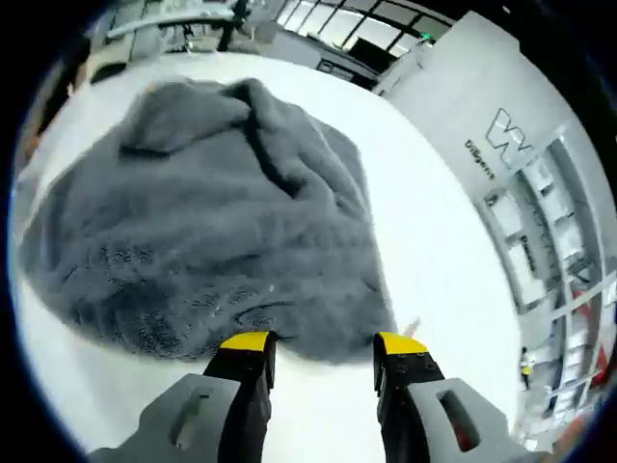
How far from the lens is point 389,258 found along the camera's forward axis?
0.22 m

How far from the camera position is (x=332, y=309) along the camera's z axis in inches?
4.80

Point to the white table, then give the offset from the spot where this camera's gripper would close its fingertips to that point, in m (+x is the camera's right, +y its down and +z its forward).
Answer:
(424, 251), offset (0.140, -0.039, 0.137)

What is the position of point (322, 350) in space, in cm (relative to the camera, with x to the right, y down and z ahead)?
(0.2, 6.9, 11.3)

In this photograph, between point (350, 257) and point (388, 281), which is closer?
point (350, 257)

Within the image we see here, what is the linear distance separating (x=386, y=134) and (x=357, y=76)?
2.08m

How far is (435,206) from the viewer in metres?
0.37

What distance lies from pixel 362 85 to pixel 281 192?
2.56m

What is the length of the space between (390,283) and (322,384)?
4.81 inches

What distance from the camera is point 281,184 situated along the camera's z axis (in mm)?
149

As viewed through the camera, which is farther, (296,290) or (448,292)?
(448,292)

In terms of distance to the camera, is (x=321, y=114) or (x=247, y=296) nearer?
(x=247, y=296)

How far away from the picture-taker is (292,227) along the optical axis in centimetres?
13.4

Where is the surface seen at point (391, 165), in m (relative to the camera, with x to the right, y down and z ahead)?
(0.137, -0.140, 0.350)

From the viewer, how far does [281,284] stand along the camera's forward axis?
114mm

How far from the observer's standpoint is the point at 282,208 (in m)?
0.13

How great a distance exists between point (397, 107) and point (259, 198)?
2680mm

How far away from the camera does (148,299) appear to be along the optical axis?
0.07m

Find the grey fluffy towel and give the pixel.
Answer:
[202,212]
